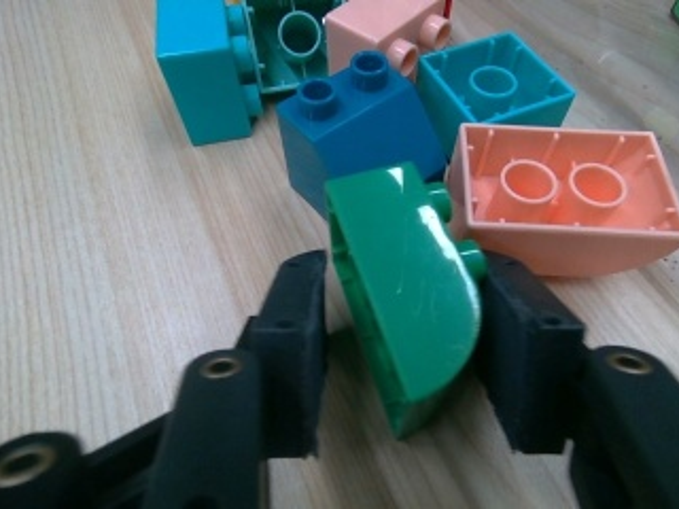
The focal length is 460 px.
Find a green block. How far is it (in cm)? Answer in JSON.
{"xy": [408, 272], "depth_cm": 7.9}
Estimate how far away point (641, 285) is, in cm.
11.8
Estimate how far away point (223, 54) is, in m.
0.120
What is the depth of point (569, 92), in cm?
12.3
